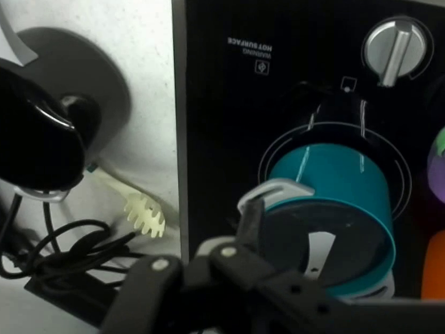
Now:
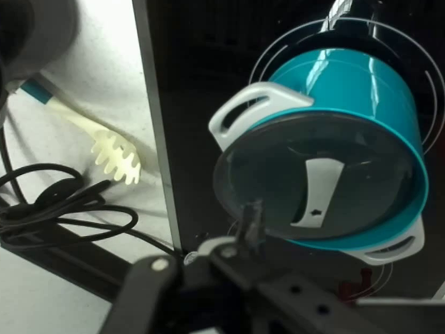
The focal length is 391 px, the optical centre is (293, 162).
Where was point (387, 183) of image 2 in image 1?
[366, 248]
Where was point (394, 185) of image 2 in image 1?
[371, 250]
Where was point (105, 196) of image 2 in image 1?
[129, 245]
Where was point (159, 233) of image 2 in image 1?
hidden
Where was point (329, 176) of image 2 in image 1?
[325, 244]
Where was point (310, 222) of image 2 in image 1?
[310, 276]
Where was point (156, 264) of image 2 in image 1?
on the gripper
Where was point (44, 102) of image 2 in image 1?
[91, 171]
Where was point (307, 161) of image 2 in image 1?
[309, 234]
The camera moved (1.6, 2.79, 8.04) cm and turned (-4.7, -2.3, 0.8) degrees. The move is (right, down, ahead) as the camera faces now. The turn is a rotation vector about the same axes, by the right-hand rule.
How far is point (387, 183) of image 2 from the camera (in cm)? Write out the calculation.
Same point in image 1: (366, 248)
Lens distortion: small
Corrected for the turn = (366, 248) rotated by (4.7, 2.3, -0.8) degrees = (382, 214)
Disparity in y = 214 - 183 = 31 px
Pixels from centre = 214 - 162 = 52 px
Depth = (focal length * move down - pixels from centre * move ahead) / disparity = (391 * 2.79 - 52 * 8.04) / 31 = (1090.89 - 418.08) / 31 = 672.81 / 31 = 21.7 cm
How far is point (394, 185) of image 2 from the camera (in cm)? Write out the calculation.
Same point in image 1: (371, 250)
Lens distortion: small
Corrected for the turn = (371, 250) rotated by (4.7, 2.3, -0.8) degrees = (387, 216)
Disparity in y = 216 - 185 = 31 px
Pixels from centre = 216 - 162 = 54 px
Depth = (focal length * move down - pixels from centre * move ahead) / disparity = (391 * 2.79 - 54 * 8.04) / 31 = (1090.89 - 434.16) / 31 = 656.73 / 31 = 21.2 cm
